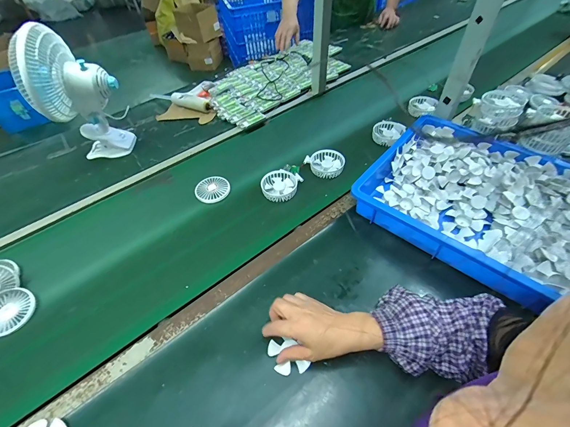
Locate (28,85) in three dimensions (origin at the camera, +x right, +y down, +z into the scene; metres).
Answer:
(-0.583, -0.293, 0.639)

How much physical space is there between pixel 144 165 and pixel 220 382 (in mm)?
637

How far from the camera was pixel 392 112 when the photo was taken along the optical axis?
3.159 ft

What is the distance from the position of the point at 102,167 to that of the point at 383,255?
2.695 feet

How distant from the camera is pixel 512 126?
685 millimetres

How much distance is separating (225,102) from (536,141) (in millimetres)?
915

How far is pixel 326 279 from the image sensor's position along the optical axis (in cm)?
55.4

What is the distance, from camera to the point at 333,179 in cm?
75.3

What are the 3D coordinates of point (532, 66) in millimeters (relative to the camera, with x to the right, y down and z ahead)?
(1010, -598, 1143)

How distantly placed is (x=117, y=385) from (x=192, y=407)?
0.428 ft

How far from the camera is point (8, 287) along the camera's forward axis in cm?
56.8

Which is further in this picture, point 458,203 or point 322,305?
point 458,203

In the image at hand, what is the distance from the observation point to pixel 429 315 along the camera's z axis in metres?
0.399

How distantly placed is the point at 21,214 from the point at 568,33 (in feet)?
7.792

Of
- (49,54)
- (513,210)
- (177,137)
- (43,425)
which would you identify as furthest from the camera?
(177,137)

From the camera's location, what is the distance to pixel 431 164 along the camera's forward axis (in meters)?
0.680

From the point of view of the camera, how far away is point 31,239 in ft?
2.104

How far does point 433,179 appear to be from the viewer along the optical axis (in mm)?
665

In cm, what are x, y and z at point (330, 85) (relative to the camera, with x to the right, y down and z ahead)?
(17.6, -49.0, 107.5)

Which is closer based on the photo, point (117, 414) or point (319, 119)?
point (117, 414)

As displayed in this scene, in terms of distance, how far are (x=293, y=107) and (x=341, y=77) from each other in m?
0.274

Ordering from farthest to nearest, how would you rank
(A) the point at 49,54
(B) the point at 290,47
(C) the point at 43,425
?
(B) the point at 290,47 > (A) the point at 49,54 > (C) the point at 43,425
